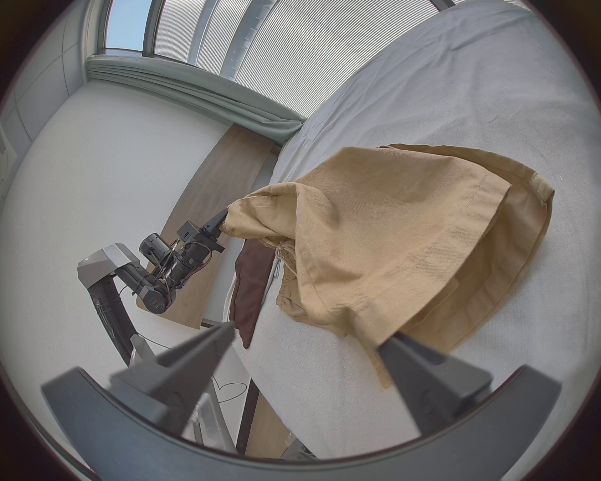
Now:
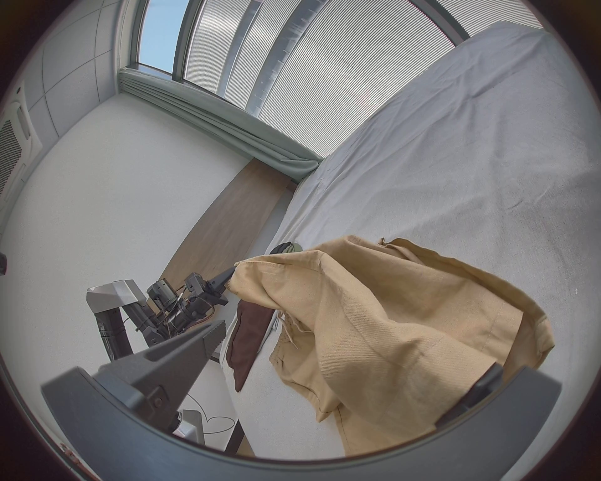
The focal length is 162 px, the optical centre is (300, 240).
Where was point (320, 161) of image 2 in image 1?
[304, 121]
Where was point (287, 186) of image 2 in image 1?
[270, 149]
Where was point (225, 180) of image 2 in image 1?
[206, 149]
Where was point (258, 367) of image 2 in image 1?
[265, 316]
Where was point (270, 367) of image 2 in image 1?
[277, 311]
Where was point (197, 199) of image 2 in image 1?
[180, 170]
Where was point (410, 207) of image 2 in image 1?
[399, 134]
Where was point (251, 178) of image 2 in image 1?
[233, 144]
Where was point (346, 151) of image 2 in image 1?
[331, 106]
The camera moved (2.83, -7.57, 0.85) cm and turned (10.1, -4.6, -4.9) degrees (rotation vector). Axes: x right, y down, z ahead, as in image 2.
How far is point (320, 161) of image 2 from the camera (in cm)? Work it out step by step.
Match in image 1: (304, 121)
Lens distortion: too large to triangulate
Depth ≈ 119.4 cm
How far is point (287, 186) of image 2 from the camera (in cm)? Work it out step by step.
Match in image 1: (270, 149)
Lens distortion: too large to triangulate
Depth ≈ 137.3 cm
